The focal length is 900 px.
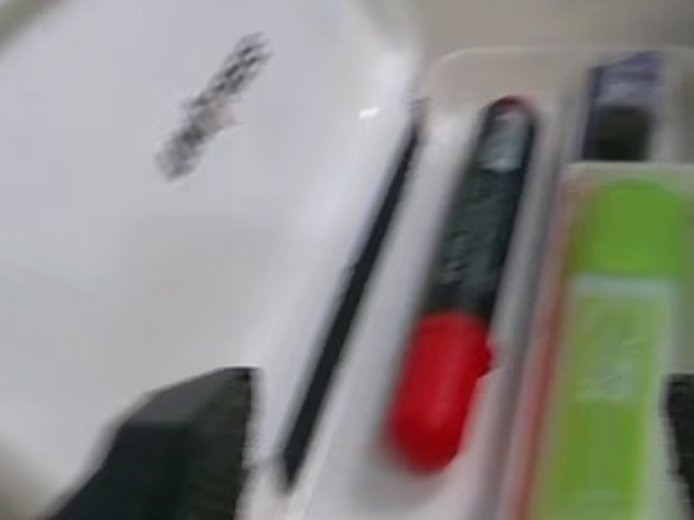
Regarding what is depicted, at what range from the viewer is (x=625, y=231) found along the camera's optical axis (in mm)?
203

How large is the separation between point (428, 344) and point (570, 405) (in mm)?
34

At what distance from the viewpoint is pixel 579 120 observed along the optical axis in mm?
245

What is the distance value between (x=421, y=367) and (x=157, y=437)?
11.1 cm

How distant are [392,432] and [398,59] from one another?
14.5 cm

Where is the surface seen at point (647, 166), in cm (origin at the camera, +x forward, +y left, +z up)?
(22.0, -7.5, 2.3)

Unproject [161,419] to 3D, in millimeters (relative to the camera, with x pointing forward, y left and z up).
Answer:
(83, 17, -15)

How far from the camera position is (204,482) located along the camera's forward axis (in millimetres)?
78

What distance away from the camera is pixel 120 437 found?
0.262 feet

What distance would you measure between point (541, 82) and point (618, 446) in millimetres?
151

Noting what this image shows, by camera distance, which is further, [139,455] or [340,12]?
[340,12]

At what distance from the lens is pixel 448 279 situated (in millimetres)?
203

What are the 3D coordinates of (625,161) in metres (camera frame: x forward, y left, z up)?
(0.229, -0.072, 0.025)

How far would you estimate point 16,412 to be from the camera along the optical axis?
0.14 m

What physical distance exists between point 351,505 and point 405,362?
0.03 metres

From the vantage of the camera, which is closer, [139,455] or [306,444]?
[139,455]

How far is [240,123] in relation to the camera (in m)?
0.21

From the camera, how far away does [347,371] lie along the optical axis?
8.28 inches

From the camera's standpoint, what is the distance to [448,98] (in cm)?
28.4

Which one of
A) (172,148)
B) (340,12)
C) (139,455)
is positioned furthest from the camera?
(340,12)

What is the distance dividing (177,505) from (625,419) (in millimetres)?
113

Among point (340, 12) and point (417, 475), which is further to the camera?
point (340, 12)

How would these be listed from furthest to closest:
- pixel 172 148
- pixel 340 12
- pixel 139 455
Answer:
1. pixel 340 12
2. pixel 172 148
3. pixel 139 455
